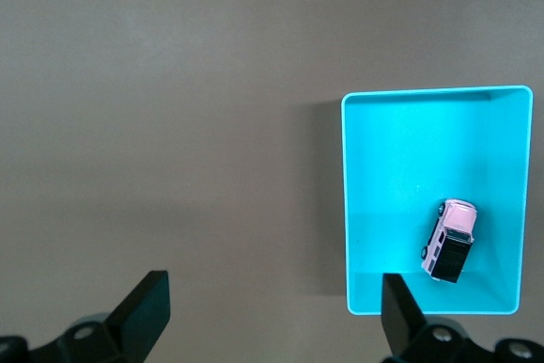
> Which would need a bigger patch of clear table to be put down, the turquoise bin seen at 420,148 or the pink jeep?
the turquoise bin
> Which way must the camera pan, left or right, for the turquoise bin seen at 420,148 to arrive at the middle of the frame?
right
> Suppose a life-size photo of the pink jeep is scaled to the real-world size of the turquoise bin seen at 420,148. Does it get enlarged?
yes
